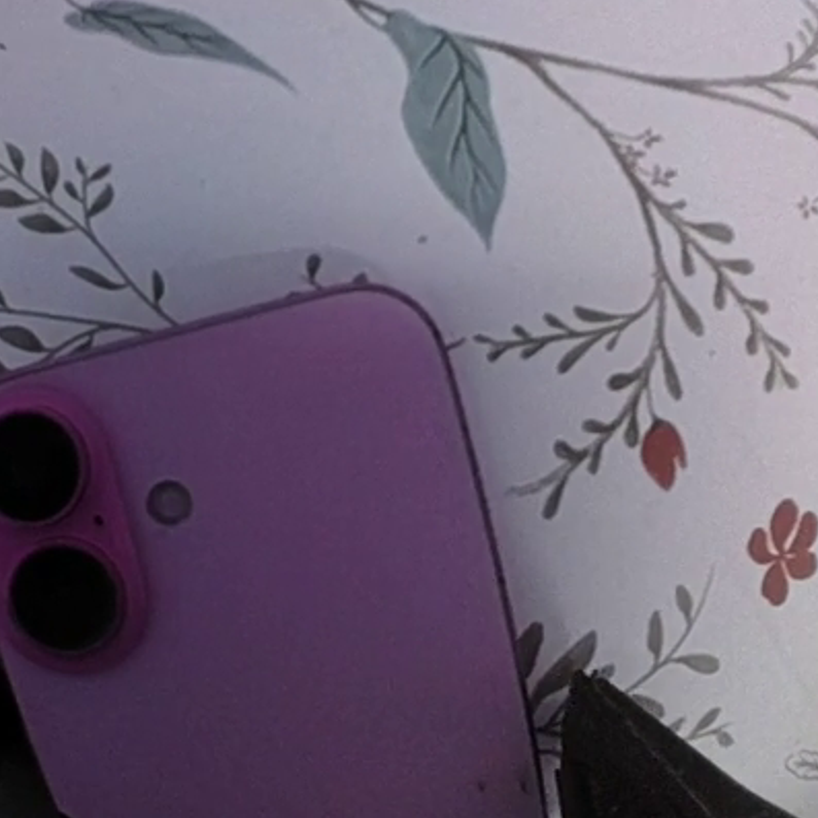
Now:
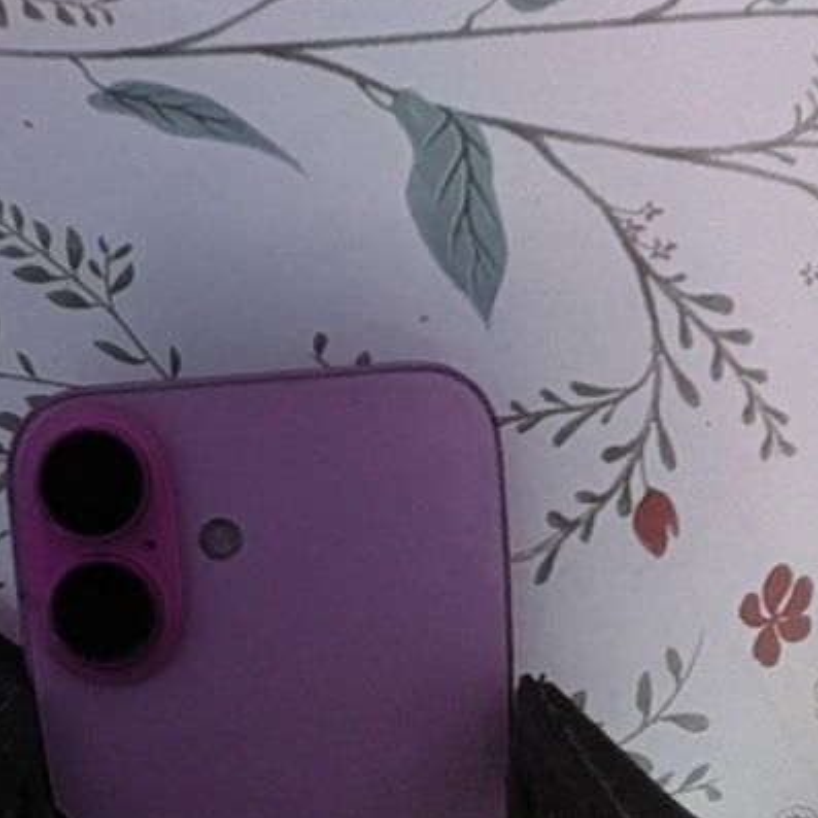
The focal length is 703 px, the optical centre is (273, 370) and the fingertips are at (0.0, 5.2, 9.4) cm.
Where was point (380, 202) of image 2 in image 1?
[374, 122]
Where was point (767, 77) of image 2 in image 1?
[759, 16]
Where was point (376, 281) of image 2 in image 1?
[371, 201]
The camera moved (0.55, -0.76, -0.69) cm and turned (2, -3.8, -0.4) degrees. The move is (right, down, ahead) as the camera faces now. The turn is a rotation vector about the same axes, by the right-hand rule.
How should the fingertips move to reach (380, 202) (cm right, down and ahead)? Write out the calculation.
Same point in image 1: (374, 122)
Lens distortion: too large to triangulate
Depth ≈ 11.0 cm
Right of the camera = (x - centre x) × depth / focal length = (380 - 273) × 11.0 / 703 = 1.7 cm
Down from the camera = (y - centre y) × depth / focal length = (202 - 370) × 11.0 / 703 = -2.6 cm
From the fingertips = (right, down, depth) - fingertips = (1.7, -2.6, 11.0) - (0.0, 5.2, 9.4) = (1.7, -7.8, 1.6) cm
Between the fingers? no
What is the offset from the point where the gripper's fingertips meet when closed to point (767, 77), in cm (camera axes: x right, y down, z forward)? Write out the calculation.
Same point in image 1: (759, 16)
Lens distortion: too large to triangulate
Depth ≈ 10.1 cm
Right of the camera ≈ 9.2 cm
Down from the camera ≈ -5.5 cm
From the fingertips = (right, down, depth) - fingertips = (9.2, -5.5, 10.1) - (0.0, 5.2, 9.4) = (9.2, -10.7, 0.7) cm
Between the fingers? no
